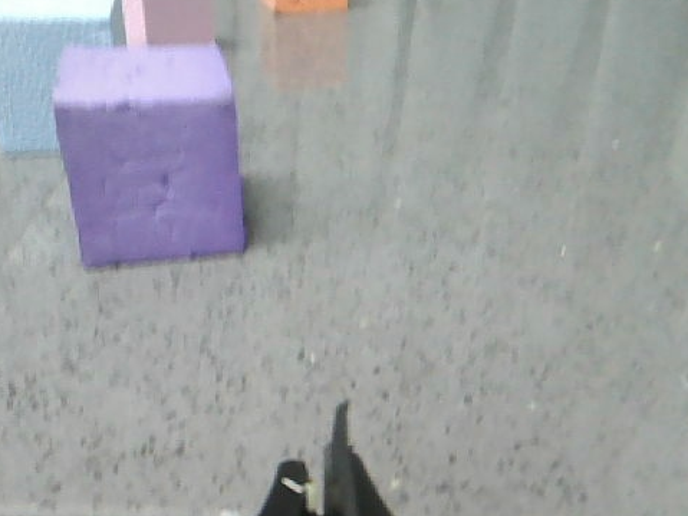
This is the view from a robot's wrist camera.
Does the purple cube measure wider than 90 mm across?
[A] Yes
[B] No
[B]
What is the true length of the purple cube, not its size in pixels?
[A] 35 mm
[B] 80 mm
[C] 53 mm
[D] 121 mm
[B]
